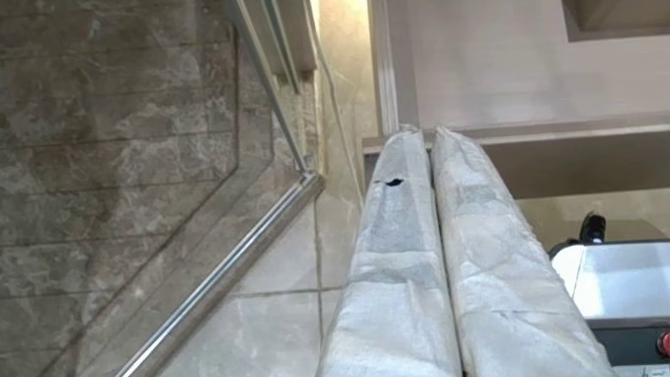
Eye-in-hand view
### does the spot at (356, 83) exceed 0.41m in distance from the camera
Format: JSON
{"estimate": true}

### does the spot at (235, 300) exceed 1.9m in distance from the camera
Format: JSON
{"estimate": false}

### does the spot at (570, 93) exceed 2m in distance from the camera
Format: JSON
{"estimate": false}

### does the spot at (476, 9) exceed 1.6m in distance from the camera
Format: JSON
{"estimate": false}

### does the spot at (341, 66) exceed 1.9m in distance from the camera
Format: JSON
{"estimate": false}

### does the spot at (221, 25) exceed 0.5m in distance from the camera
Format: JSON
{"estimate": true}

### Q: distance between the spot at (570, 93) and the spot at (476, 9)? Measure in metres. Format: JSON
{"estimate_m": 0.149}

